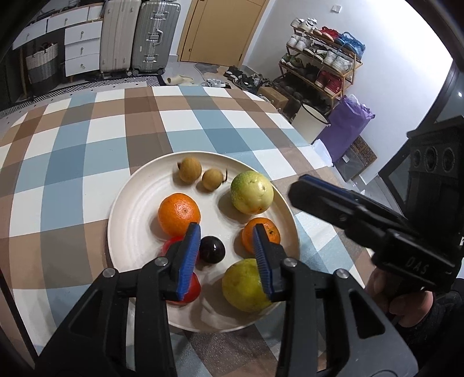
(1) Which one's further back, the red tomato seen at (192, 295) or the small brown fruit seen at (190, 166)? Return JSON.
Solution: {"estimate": "small brown fruit"}
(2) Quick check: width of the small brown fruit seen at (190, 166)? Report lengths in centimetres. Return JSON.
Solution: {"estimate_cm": 3.3}
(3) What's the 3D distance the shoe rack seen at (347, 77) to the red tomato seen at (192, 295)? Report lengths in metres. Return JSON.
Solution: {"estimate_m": 2.063}
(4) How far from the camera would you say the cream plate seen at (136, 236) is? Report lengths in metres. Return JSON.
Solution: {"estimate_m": 0.189}
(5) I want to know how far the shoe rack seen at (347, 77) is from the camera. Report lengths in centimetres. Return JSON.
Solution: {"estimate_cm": 128.3}
